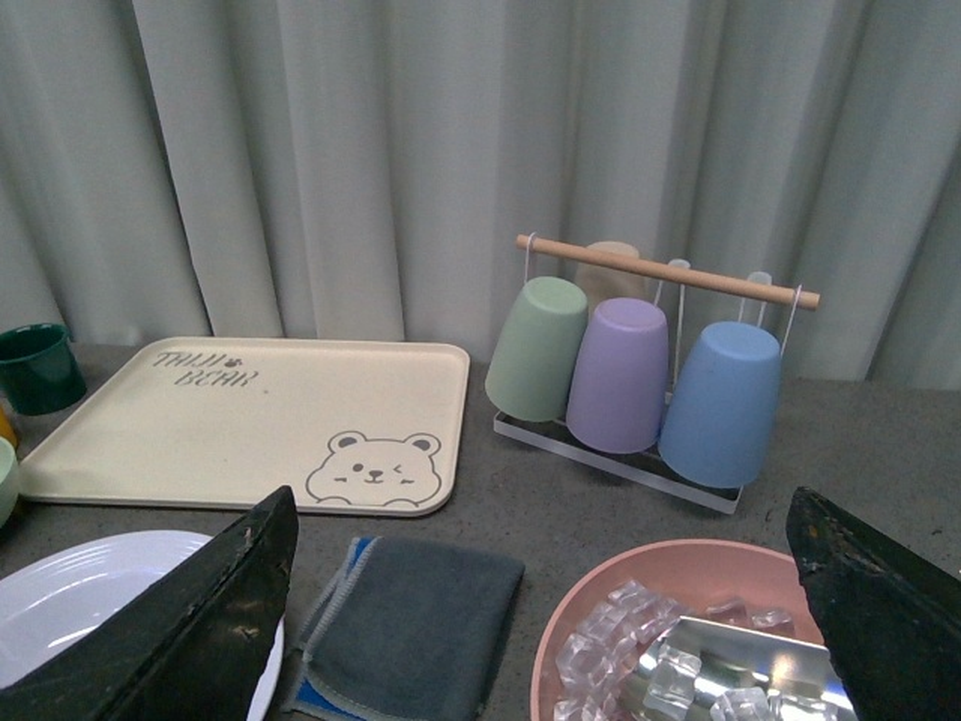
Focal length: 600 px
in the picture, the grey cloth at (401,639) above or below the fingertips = below
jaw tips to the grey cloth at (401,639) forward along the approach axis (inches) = 6.3
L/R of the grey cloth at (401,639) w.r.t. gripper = left
